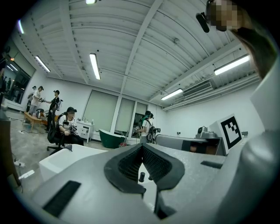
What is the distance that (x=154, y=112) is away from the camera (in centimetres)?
422.6

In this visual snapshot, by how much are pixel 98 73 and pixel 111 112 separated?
1.988 metres

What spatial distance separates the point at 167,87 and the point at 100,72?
2.828 metres

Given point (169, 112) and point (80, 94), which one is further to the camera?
point (169, 112)

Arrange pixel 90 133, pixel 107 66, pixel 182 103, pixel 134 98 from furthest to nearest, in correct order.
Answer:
1. pixel 134 98
2. pixel 182 103
3. pixel 90 133
4. pixel 107 66

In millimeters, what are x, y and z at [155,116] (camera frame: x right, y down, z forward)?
(995, 325, 4207)

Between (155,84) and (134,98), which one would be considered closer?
(155,84)

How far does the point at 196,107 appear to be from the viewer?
2.659 metres

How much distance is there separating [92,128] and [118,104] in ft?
6.049

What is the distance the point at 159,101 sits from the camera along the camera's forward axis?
411.9 centimetres

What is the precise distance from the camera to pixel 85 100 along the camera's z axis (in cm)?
285.8

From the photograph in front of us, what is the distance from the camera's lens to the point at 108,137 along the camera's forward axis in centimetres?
237.0

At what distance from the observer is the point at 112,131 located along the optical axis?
10.267 ft

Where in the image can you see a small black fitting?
(141, 176)

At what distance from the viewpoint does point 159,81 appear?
248.1 centimetres

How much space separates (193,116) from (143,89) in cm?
282.9

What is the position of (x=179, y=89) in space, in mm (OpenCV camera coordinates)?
(1461, -816, 2208)

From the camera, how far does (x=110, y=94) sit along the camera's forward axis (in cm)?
344.6
